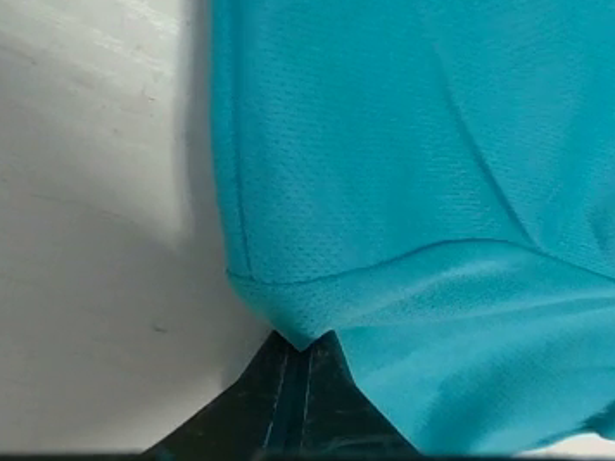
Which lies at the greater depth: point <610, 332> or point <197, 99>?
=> Point <610, 332>
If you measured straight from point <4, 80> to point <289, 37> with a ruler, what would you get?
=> 1.7 inches
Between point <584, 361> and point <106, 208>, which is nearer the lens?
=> Point <106, 208>
